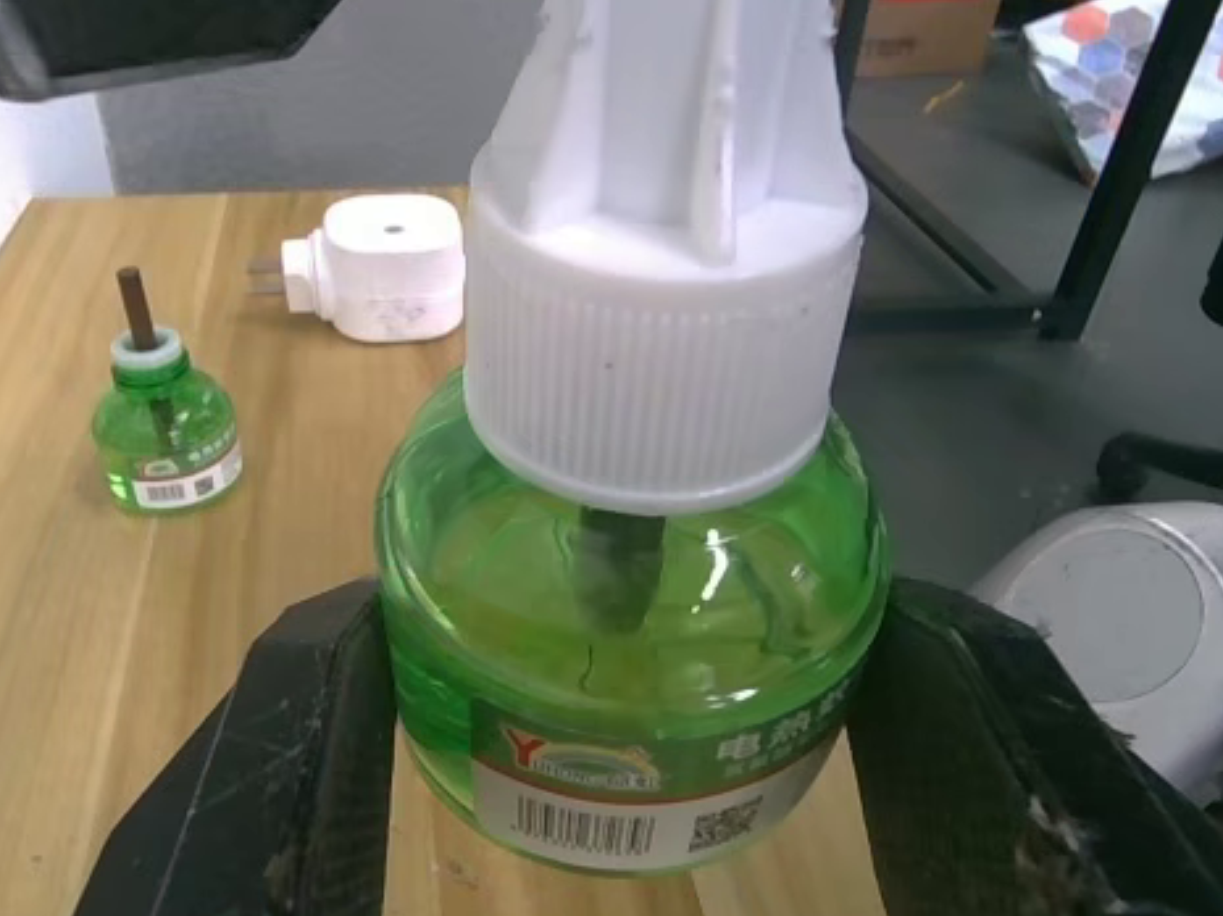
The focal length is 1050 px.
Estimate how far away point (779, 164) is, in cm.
6.2
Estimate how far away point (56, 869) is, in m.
0.223
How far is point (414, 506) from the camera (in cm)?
8.1
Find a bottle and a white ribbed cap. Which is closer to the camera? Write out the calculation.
Bottle: pixel (167, 432), depth ≈ 31.2 cm
White ribbed cap: pixel (669, 190), depth ≈ 6.1 cm
Compare the depths: 6.1 < 31.2
Closer: white ribbed cap
